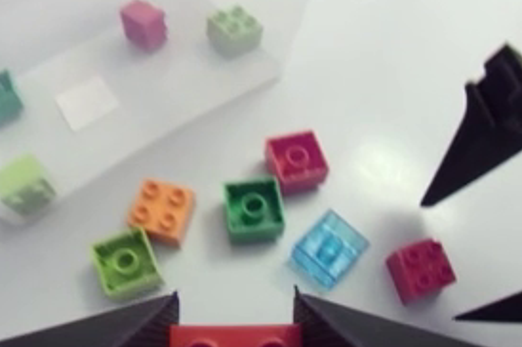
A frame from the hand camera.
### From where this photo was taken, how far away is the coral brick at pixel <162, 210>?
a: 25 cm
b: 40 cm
a

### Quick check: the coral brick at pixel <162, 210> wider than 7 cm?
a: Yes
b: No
b

